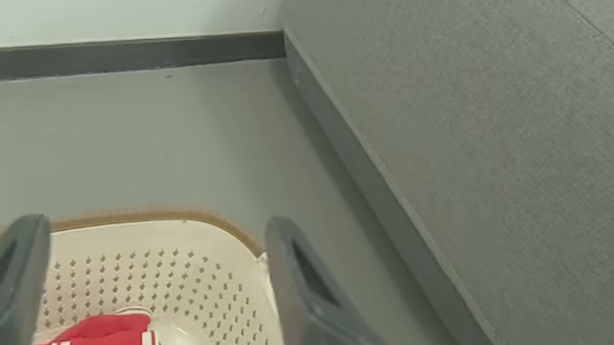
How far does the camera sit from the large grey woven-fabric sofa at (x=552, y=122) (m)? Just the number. 0.445
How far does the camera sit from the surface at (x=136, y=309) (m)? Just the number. 0.466
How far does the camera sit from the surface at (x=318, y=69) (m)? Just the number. 0.652
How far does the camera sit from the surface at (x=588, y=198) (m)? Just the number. 0.427
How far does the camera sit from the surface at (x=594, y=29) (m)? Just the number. 0.445
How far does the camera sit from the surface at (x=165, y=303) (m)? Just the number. 0.479
